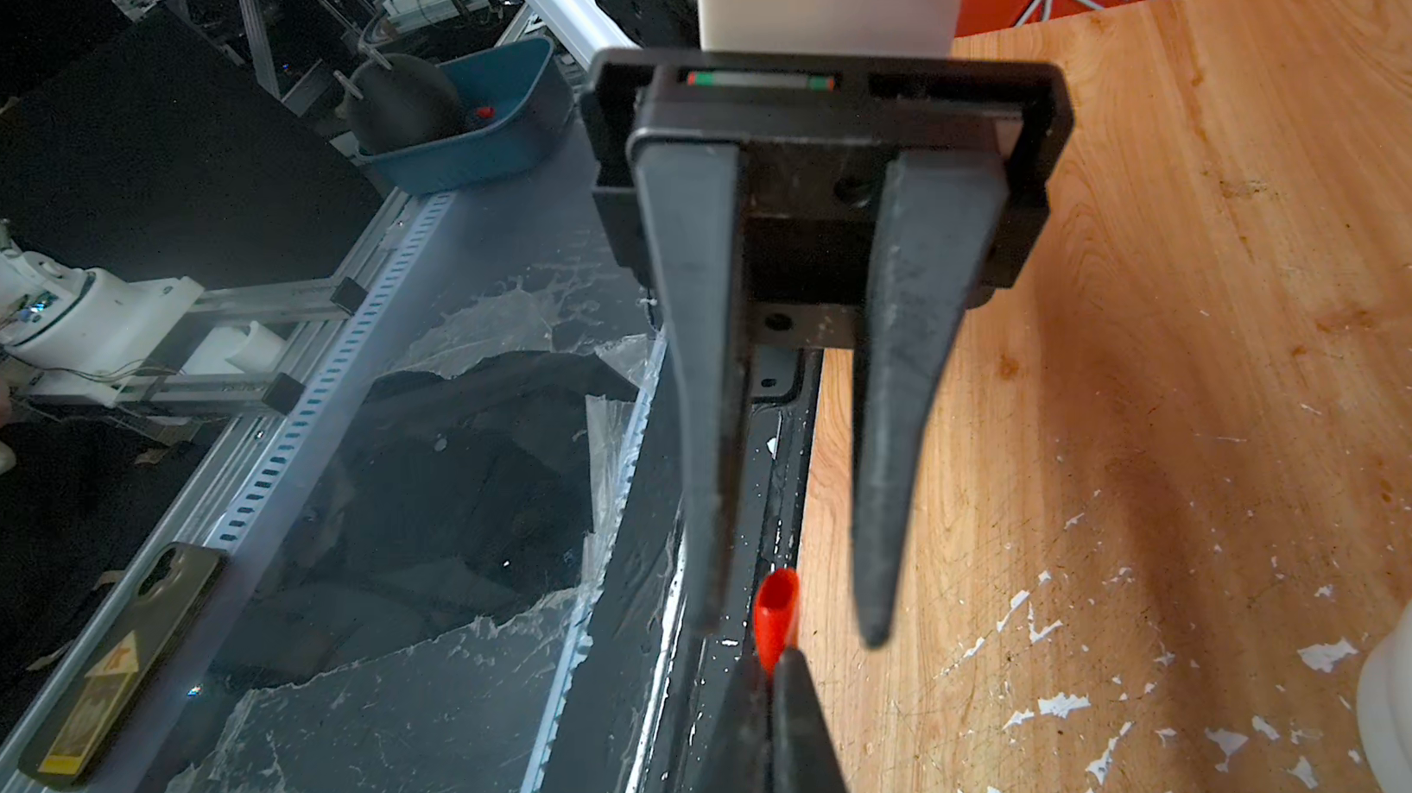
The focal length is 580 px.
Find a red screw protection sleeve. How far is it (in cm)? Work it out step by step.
Location: (777, 607)
Opposite edges: (773, 674), (778, 569)
Apparent span = sqrt((778 - 773)**2 + (674 - 569)**2) = 105 px
Real span ~ 1.7 cm
Distance = focal length * real span / apparent span = 580 * 1.7 / 105 = 9.4 cm
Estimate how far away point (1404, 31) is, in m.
0.396
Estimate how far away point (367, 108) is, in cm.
61.9
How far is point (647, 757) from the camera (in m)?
0.293
